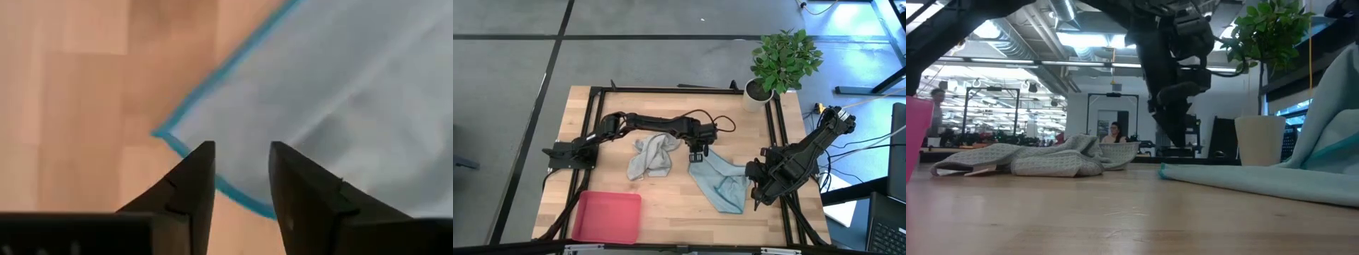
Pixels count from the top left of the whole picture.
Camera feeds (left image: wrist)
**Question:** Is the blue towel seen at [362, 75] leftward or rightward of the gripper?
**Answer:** right

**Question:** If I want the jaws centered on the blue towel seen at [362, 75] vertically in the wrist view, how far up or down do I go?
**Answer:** up by 2.0 cm

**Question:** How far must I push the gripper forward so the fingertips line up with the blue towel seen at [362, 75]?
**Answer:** roughly 4.2 cm

